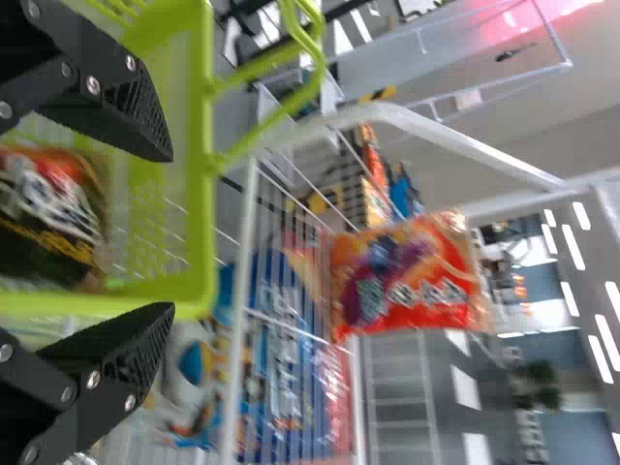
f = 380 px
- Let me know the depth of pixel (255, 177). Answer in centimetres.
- About 42.3 centimetres from the camera.
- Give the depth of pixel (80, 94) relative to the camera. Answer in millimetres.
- It's roughly 115 millimetres from the lens.
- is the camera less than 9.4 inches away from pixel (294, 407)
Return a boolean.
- false
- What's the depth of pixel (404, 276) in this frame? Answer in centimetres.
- It's about 46.6 centimetres away.
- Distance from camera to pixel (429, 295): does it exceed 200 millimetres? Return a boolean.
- true
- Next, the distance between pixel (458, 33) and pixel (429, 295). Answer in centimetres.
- Just about 213.8 centimetres.
